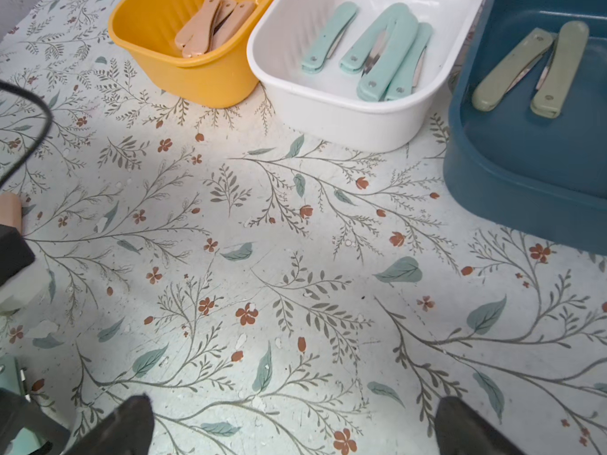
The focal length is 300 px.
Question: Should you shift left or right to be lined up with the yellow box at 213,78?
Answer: Left!

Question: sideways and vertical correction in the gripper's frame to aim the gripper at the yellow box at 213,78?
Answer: 7.8cm left; 9.2cm up.

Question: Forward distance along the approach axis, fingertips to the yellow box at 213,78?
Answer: 25.4cm forward.

